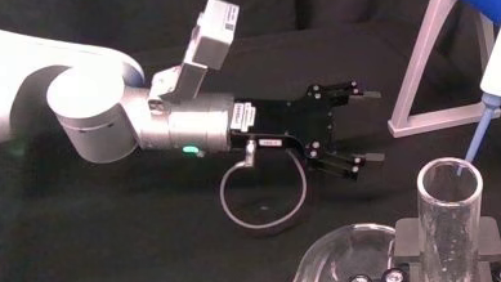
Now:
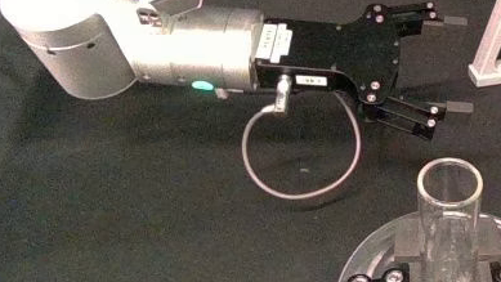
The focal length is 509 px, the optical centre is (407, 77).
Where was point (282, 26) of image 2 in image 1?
[248, 104]
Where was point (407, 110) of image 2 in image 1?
[339, 160]
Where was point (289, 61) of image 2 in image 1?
[254, 129]
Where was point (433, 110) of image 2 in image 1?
[356, 160]
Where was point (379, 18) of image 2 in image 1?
[317, 95]
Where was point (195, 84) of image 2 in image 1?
[185, 149]
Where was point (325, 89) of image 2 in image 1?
[280, 148]
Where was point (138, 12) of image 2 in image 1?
[149, 102]
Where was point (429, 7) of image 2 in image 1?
[353, 85]
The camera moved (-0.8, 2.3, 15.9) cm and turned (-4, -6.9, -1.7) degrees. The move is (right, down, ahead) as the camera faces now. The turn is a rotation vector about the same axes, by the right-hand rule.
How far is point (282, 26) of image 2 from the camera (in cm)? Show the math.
Same point in image 1: (248, 104)
Lens distortion: small
Without the rotation = (248, 104) rotated by (4, 6.9, 1.7) degrees = (313, 64)
Parallax in y = 64 − 26 = 38 px
Pixels from centre = 64 − 77 = -13 px
Depth = (focal length × move down − pixels from centre × move ahead) / parallax = (509 × 2.3 − (-13) × 15.9) / 38 = (1170.7 − (-206.7)) / 38 = 1377.4 / 38 = 36.2 cm
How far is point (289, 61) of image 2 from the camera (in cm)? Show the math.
Same point in image 1: (254, 129)
Lens distortion: small
Without the rotation = (254, 129) rotated by (4, 6.9, 1.7) degrees = (318, 89)
Parallax in x = 318 − 289 = 29 px
Pixels from centre = 318 − 407 = -89 px
Depth = (focal length × move right − pixels from centre × move ahead) / parallax = (509 × (-0.8) − (-89) × 15.9) / 29 = (-407.2 − (-1415.1)) / 29 = 1007.9 / 29 = 34.8 cm
